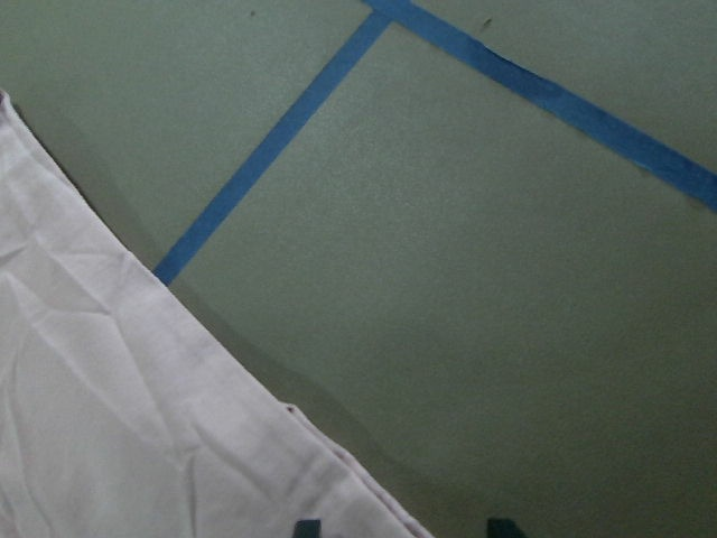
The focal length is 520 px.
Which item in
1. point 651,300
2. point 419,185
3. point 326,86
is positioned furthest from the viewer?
point 326,86

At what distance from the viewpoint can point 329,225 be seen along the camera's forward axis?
189 mm

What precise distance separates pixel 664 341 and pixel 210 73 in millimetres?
199

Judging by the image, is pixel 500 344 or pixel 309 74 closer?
pixel 500 344

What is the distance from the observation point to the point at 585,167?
6.61 inches

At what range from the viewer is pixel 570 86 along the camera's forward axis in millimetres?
176

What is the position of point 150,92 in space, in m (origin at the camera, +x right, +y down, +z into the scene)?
(-0.093, -0.077, 0.229)

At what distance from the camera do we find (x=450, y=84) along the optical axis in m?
0.189

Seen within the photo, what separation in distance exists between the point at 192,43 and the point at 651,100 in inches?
7.30

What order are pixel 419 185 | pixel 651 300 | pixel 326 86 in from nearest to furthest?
pixel 651 300 < pixel 419 185 < pixel 326 86

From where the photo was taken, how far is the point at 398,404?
0.167 m

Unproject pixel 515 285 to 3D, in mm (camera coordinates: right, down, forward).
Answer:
(50, 6, 165)

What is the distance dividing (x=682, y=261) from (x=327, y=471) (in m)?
0.126

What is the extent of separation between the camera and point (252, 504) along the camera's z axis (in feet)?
0.561

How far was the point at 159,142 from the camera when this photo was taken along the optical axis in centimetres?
22.1

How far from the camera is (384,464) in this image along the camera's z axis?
16.4 cm

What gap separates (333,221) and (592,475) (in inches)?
4.53

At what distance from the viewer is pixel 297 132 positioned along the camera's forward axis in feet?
0.664

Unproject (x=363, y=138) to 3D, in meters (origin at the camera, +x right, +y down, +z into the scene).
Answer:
(0.001, -0.048, 0.194)

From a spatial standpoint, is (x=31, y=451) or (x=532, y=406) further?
(x=31, y=451)

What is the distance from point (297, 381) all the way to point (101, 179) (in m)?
0.128

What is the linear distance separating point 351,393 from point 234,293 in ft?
0.192

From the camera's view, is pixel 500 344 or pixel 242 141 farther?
pixel 242 141
